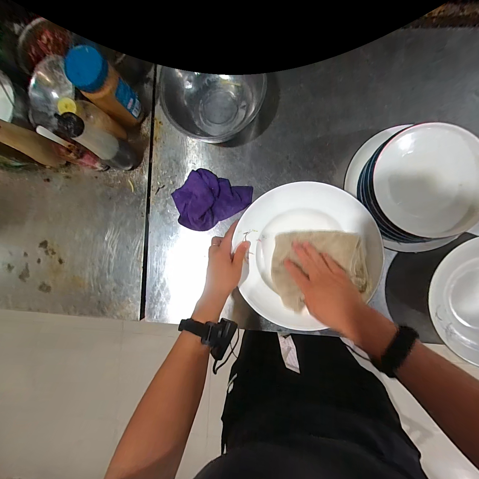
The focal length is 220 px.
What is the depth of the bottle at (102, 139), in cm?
51.9
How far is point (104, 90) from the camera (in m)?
0.491
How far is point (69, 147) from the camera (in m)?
0.533
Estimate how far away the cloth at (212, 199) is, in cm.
58.4
